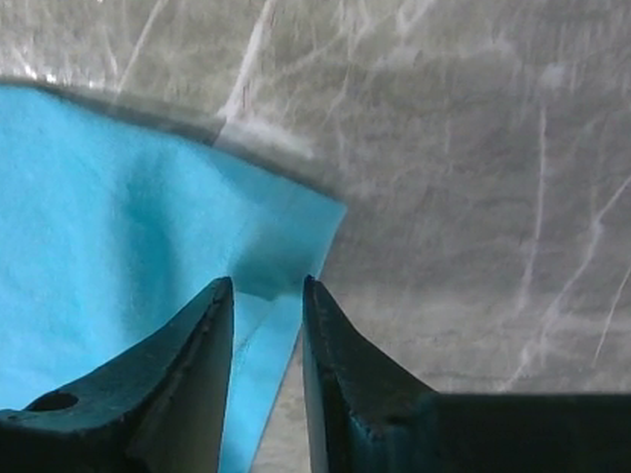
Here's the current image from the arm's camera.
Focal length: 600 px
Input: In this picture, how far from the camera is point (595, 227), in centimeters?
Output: 15.1 centimeters from the camera.
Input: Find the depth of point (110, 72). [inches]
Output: About 5.0 inches.
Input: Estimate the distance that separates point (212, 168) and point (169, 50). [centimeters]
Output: The distance is about 2.8 centimeters.
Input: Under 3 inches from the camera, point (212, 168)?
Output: No
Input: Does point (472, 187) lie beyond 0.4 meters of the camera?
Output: No
